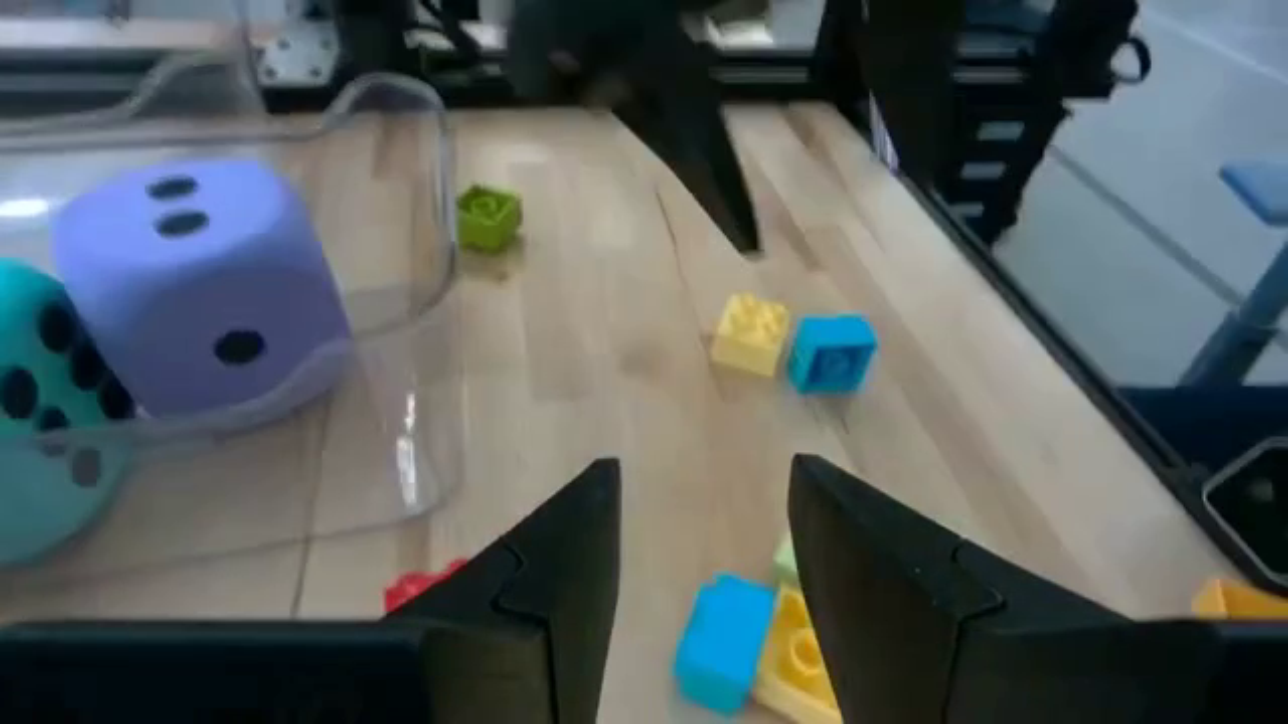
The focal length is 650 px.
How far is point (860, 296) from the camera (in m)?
0.369
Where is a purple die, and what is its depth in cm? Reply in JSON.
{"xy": [194, 270], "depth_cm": 22.4}
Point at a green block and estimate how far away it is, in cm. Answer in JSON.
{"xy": [490, 210], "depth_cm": 36.5}
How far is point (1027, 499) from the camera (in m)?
0.280
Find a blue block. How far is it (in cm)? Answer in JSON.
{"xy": [717, 656], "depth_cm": 19.4}
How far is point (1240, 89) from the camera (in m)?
1.757
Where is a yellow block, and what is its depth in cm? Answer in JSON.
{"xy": [749, 340], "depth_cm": 31.0}
